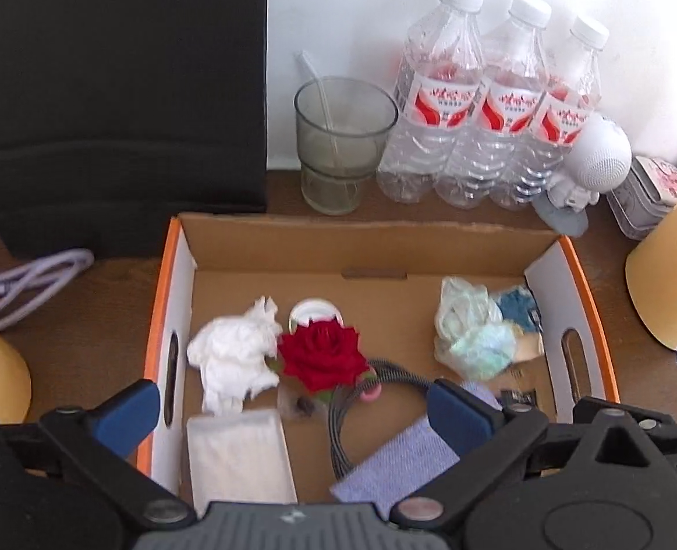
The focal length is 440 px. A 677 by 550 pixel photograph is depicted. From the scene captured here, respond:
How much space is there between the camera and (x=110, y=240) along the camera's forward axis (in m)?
0.343

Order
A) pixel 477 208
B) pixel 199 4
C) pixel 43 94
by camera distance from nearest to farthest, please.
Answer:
pixel 199 4, pixel 43 94, pixel 477 208

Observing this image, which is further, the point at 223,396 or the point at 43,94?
the point at 223,396

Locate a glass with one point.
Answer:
[344, 143]

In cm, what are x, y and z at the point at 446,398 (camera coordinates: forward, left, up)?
(12.8, -3.4, -3.8)

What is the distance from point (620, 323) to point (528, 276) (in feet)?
0.442

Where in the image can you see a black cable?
(336, 425)

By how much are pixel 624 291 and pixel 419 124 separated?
313mm

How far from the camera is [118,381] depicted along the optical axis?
0.997 feet

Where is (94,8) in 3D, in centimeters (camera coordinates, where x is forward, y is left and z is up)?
(17.9, 13.1, 14.9)

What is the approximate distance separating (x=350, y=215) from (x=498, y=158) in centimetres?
15.7

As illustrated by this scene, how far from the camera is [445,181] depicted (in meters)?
0.429

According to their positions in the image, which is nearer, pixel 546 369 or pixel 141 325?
pixel 141 325

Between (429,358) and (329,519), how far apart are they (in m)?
0.304

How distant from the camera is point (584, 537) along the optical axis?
0.150ft

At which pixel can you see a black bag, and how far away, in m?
(87, 61), 0.206 m

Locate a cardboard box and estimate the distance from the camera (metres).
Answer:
[355, 242], 0.347 metres

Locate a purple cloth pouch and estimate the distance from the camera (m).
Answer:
(405,460), 0.263 m

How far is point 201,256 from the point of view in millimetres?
345

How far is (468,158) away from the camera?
393mm

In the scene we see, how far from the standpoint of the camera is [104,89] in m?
0.225

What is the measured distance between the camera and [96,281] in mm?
345
